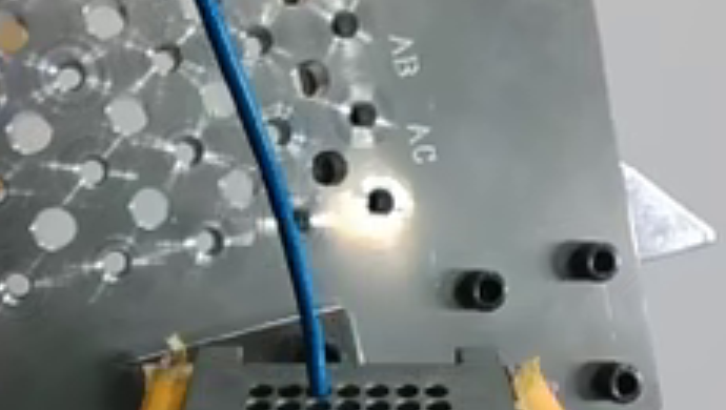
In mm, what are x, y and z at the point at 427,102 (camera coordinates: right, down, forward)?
(15, -23, 219)

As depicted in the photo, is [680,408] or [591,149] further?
[680,408]

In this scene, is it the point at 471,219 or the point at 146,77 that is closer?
the point at 146,77

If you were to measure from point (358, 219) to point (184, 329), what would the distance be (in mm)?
46

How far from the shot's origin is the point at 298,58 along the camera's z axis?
209 millimetres

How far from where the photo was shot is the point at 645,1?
0.254m

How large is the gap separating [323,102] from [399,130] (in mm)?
19

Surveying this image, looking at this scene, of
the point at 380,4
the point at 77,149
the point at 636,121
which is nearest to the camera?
the point at 77,149

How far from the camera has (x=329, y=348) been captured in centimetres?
20.3

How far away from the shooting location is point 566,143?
22.9 centimetres

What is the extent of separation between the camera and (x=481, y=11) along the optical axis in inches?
8.76

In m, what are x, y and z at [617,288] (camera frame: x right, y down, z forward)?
(0.062, 0.020, 0.233)

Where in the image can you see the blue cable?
(266, 165)

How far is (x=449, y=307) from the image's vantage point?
0.220m

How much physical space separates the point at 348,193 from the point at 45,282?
0.222 feet

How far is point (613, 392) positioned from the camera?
227 mm

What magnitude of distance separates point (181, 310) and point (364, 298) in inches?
1.62

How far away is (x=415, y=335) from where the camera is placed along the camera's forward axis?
8.56 inches
